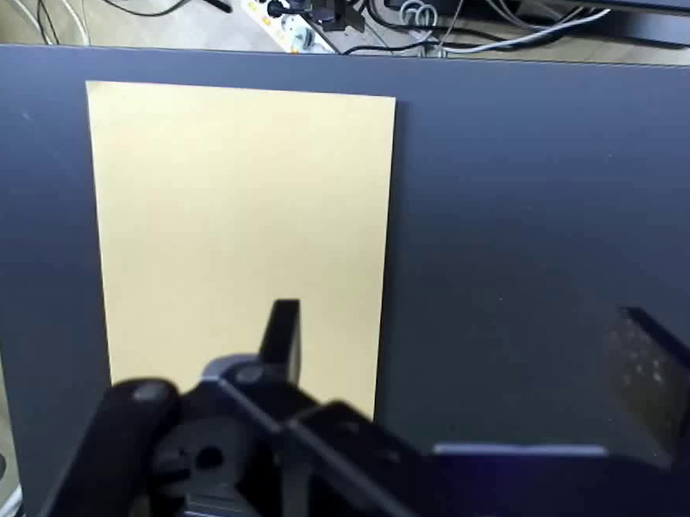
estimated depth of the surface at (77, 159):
585 mm
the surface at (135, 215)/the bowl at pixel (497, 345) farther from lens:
not in the image
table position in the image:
(549, 210)
